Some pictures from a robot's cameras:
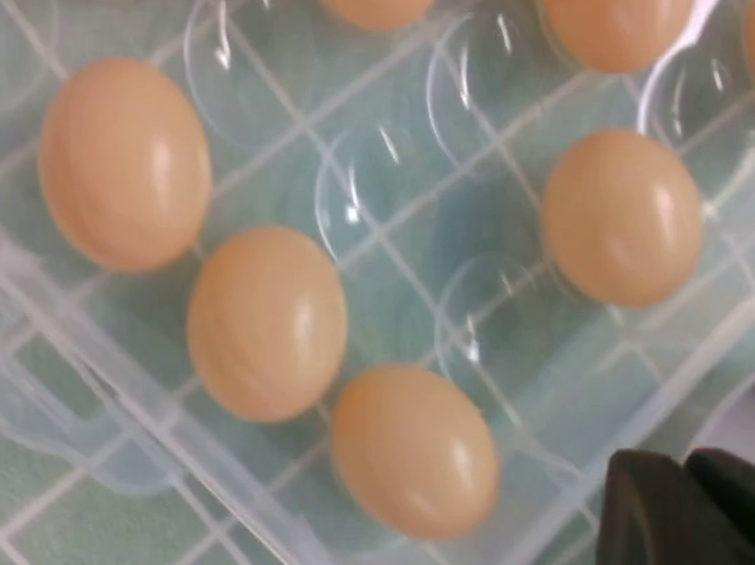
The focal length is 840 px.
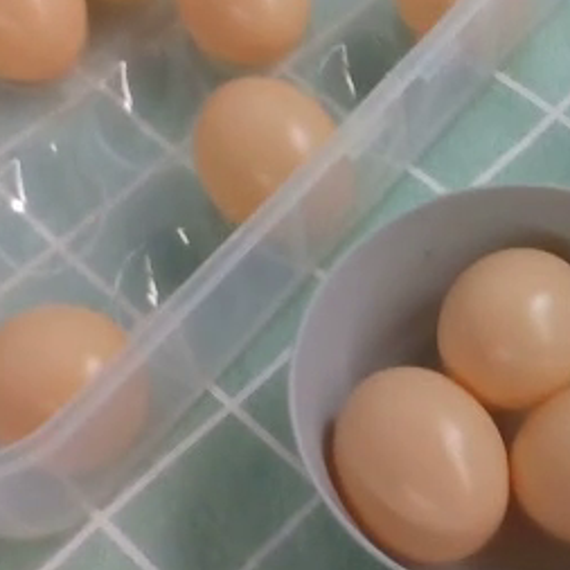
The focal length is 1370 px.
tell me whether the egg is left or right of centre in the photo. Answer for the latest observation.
right
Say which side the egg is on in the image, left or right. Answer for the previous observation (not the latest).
left
